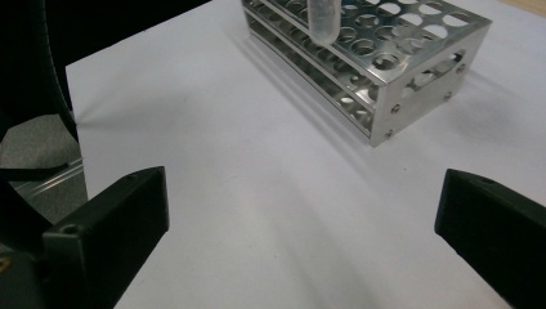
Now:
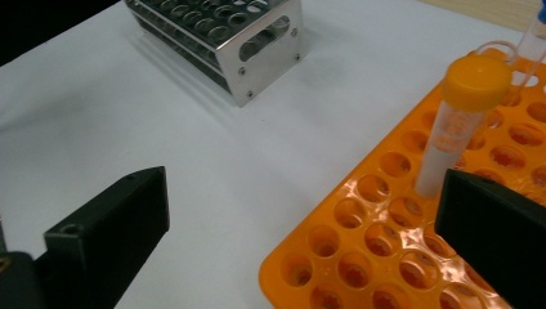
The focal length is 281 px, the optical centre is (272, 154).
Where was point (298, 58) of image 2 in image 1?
[449, 97]
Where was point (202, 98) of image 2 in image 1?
[324, 125]
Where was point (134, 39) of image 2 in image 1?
[239, 40]
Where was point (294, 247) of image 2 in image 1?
out of view
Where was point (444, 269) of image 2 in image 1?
out of view
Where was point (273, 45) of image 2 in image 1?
[435, 82]
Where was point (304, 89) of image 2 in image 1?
[457, 138]
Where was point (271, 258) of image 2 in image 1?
out of view
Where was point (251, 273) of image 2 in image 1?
out of view
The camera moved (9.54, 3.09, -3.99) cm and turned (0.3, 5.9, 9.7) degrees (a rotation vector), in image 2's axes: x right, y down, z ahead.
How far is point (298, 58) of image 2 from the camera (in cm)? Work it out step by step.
Same point in image 1: (449, 97)
Lens distortion: small
Without the rotation = (449, 97) rotated by (-0.3, -5.9, -9.7) degrees = (400, 77)
Shift in x = 400 − 298 = 102 px
Pixels from centre = 400 − 272 = 128 px
Depth = (focal length × move right − pixels from centre × move ahead) ÷ shift = (281 × 9.54 − 128 × (-3.99)) ÷ 102 = (2680.74 − (-510.72)) ÷ 102 = 3191.46 ÷ 102 = 31.3 cm
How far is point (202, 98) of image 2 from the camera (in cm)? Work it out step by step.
Same point in image 1: (324, 125)
Lens distortion: small
Without the rotation = (324, 125) rotated by (-0.3, -5.9, -9.7) degrees = (289, 121)
Shift in x = 289 − 202 = 87 px
Pixels from centre = 289 − 272 = 17 px
Depth = (focal length × move right − pixels from centre × move ahead) ÷ shift = (281 × 9.54 − 17 × (-3.99)) ÷ 87 = (2680.74 − (-67.83)) ÷ 87 = 2748.57 ÷ 87 = 31.6 cm
